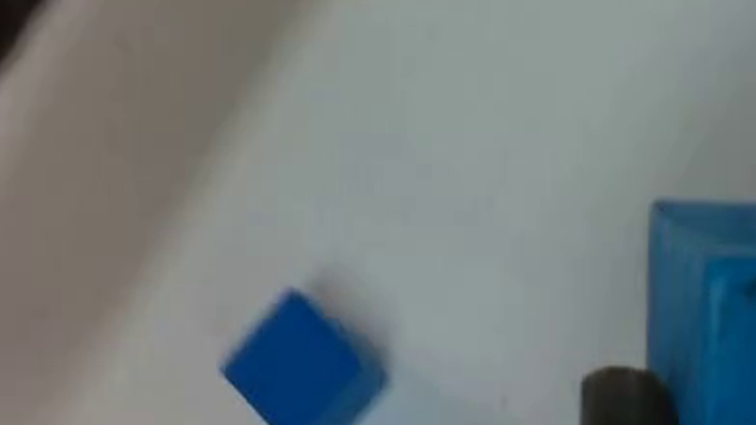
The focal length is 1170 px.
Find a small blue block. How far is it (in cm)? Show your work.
Position in the image: (301, 371)
Edge pixels: (253, 332), (356, 420)
Size in pixels = sqrt((356 - 253)^2 + (420 - 332)^2) = 135 px
Real size: about 3.7 cm
Depth = focal length * real size / size in pixels = 1170 * 3.7 / 135 = 32.1 cm
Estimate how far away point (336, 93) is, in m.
0.368
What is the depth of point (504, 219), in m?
0.345
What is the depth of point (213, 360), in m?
0.344
